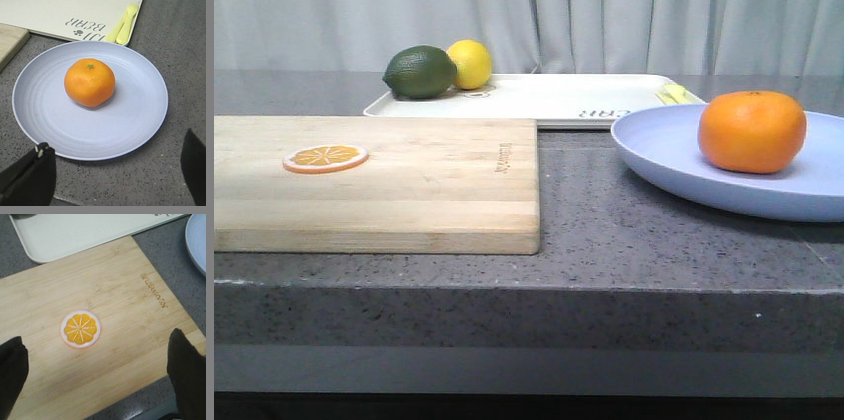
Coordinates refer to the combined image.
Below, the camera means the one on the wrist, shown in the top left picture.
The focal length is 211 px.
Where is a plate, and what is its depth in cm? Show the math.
Pixel: (53, 116)
Edge pixels: (12, 100), (167, 100)
Size in pixels = 167 - 12 = 155 px
Real size ≈ 21.9 cm
Depth = focal length · real size / size in pixels = 211 · 21.9 / 155 = 29.8 cm
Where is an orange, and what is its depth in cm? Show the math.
Pixel: (89, 82)
Edge pixels: (67, 71), (113, 93)
Size in pixels = √((113 - 67)² + (93 - 71)²) = 51 px
Real size ≈ 7.5 cm
Depth = focal length · real size / size in pixels = 211 · 7.5 / 51 = 31.0 cm
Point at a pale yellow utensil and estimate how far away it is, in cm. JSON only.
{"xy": [124, 27], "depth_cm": 45.5}
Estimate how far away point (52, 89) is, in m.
0.34
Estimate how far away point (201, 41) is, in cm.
45.9
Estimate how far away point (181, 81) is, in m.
0.38
